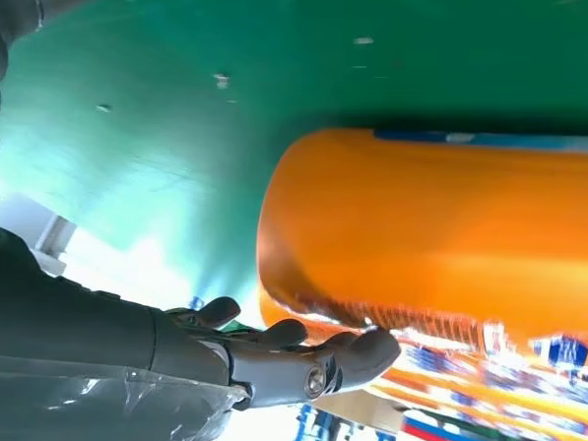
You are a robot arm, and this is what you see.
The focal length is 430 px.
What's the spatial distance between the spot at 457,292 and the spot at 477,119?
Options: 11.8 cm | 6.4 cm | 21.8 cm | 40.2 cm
6.4 cm
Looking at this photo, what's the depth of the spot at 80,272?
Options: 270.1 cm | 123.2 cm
123.2 cm
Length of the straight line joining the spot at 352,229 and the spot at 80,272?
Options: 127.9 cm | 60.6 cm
127.9 cm
